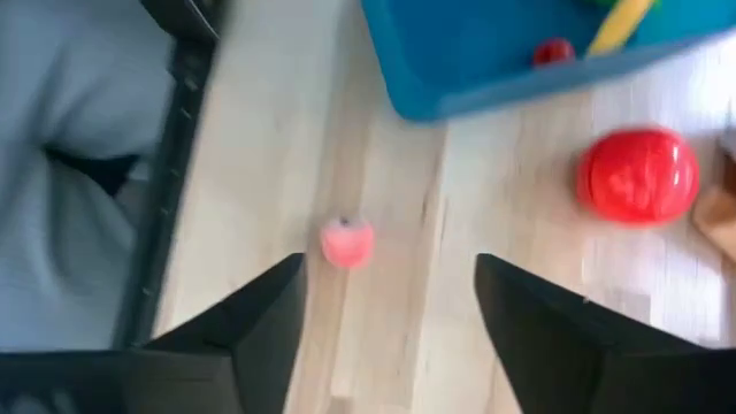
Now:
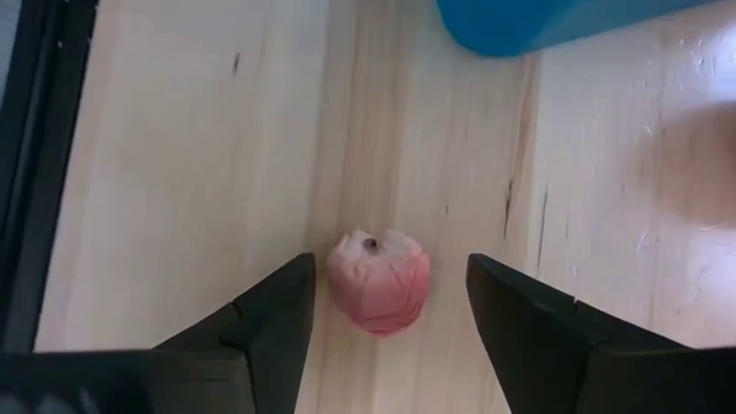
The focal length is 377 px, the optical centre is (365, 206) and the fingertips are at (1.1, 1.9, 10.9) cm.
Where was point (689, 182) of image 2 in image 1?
[532, 198]
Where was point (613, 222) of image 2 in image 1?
[486, 221]
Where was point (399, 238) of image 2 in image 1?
[360, 220]
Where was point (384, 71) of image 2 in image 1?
[358, 131]
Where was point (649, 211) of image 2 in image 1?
[508, 217]
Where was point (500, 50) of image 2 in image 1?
[420, 114]
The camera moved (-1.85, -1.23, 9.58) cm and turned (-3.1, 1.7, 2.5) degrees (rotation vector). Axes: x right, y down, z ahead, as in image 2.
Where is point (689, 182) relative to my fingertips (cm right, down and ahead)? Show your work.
Match in image 1: (532, 198)
Lens distortion: small
Corrected for the turn = (532, 198) rotated by (3.1, -1.7, -2.5) degrees = (518, 171)
Disparity in x = 518 - 689 = -171 px
Pixels from centre = 518 - 365 = 153 px
Depth = (focal length * move right - pixels from centre * move ahead) / disparity = (377 * (-1.85) - 153 * 9.58) / (-171) = (-697.45 - 1465.74) / (-171) = -2163.19 / (-171) = 12.7 cm
Right of the camera ≈ 11.1 cm
Down from the camera ≈ -0.8 cm
Offset = (right, down, depth) - fingertips = (11.1, -0.8, 12.7) - (1.1, 1.9, 10.9) = (10.0, -2.7, 1.8) cm
Is that point where the fingertips would close? no
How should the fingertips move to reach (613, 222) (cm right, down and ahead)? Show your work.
Match in image 1: (486, 221)
Lens distortion: small
Corrected for the turn = (486, 221) rotated by (3.1, -1.7, -2.5) degrees = (474, 196)
Disparity in x = 474 - 613 = -139 px
Pixels from centre = 474 - 365 = 109 px
Depth = (focal length * move right - pixels from centre * move ahead) / disparity = (377 * (-1.85) - 109 * 9.58) / (-139) = (-697.45 - 1044.22) / (-139) = -1741.67 / (-139) = 12.5 cm
Right of the camera = (x - centre x) * depth / focal length = (613 - 365) * 12.5 / 377 = 8.2 cm
Down from the camera = (y - centre y) * depth / focal length = (222 - 206) * 12.5 / 377 = 0.5 cm
Offset = (right, down, depth) - fingertips = (8.2, 0.5, 12.5) - (1.1, 1.9, 10.9) = (7.1, -1.4, 1.6) cm
Is that point where the fingertips would close? no
